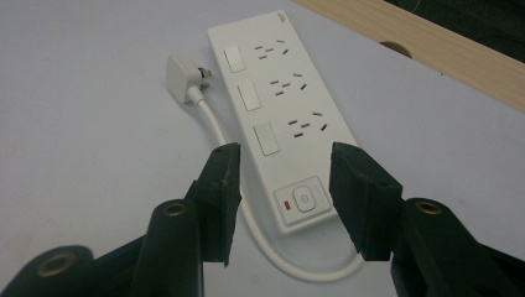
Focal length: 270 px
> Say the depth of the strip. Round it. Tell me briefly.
Looks like 9 in.
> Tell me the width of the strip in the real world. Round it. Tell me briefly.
Best guess: 3 in.
